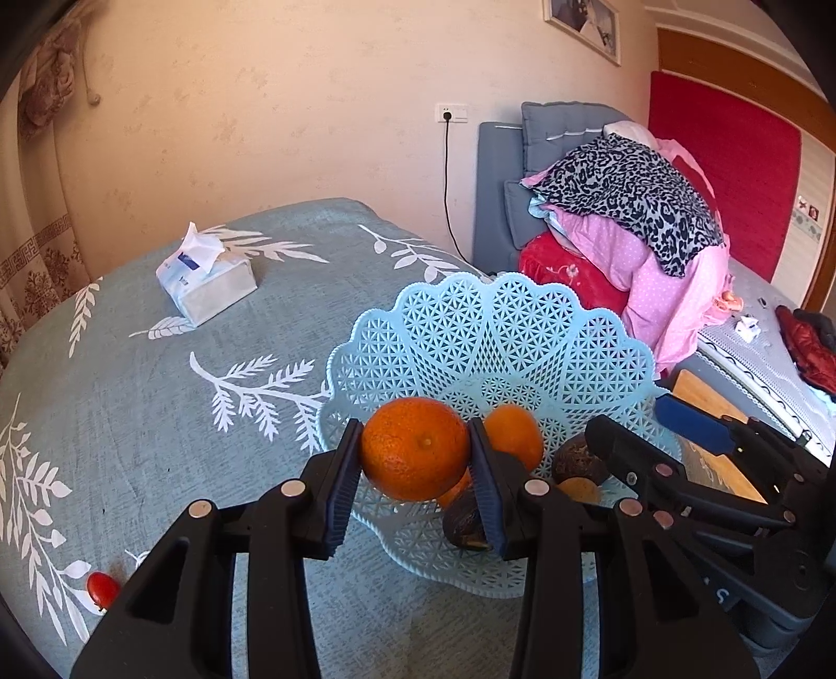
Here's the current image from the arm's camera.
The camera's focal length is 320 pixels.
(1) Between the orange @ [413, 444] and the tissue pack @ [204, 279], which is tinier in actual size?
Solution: the orange
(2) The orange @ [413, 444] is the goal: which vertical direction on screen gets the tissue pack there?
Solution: down
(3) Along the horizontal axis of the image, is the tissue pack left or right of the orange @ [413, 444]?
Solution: left
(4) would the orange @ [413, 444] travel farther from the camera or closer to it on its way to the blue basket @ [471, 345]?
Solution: farther
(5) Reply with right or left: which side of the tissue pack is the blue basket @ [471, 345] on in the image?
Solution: right
